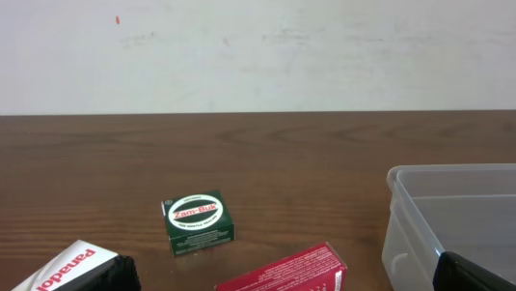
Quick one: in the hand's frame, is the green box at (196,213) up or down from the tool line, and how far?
12.1cm down

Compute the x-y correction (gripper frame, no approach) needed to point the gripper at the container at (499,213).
21.4cm to the right and 10.7cm down

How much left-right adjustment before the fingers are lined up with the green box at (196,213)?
8.6cm to the left

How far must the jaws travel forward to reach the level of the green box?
19.5cm

